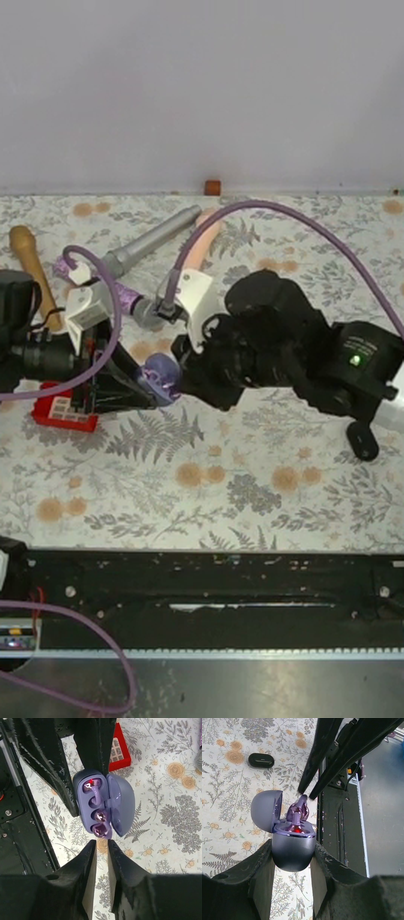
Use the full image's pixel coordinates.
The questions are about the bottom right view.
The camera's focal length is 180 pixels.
### How far do the arm's fingertips sit from the charging case at (290,840)? A rough figure will do.
5 cm

